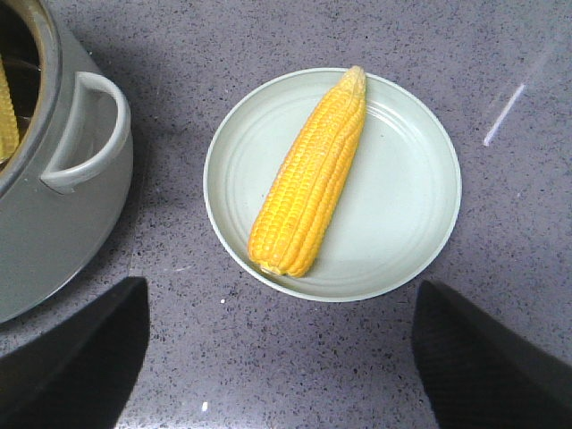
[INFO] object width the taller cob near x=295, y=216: 0.046 metres
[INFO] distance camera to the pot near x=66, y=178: 0.248 metres
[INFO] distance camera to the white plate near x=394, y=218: 0.350 metres
